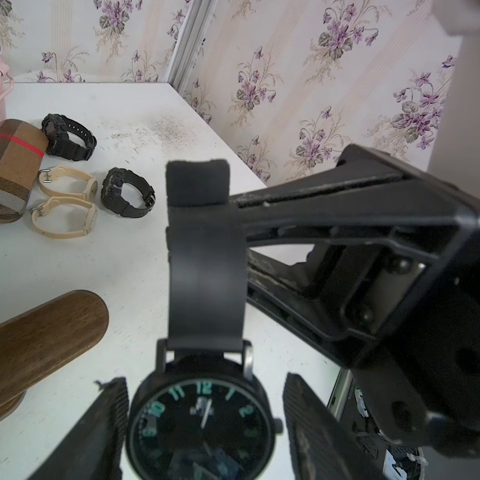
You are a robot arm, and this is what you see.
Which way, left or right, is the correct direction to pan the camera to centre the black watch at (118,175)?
left
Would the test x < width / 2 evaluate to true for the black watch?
yes
